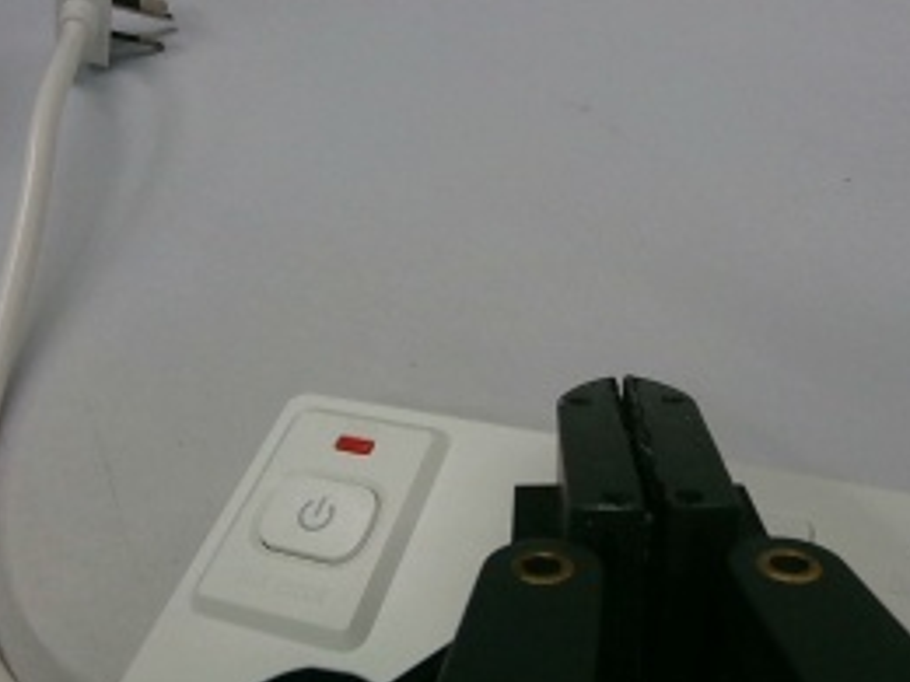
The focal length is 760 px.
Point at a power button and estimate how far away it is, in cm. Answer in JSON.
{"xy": [316, 519], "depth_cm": 11.6}
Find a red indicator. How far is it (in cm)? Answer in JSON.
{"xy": [358, 445], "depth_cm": 12.4}
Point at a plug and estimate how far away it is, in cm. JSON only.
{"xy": [127, 43], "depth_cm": 27.9}
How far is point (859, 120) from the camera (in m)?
0.208
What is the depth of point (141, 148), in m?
0.239
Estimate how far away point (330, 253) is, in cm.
19.6
